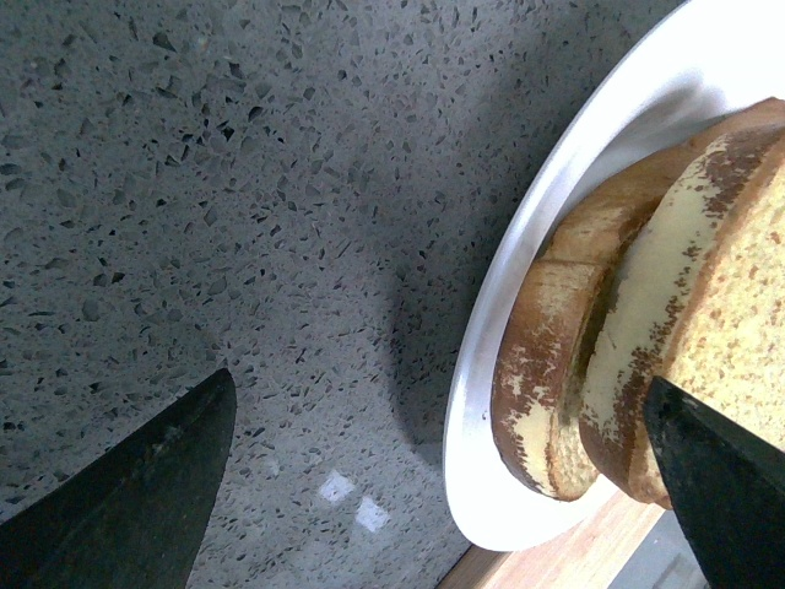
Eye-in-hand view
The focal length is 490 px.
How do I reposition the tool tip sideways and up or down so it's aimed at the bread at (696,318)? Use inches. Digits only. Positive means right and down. (2.2, -0.5)
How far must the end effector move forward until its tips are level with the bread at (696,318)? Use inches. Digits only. 0.4
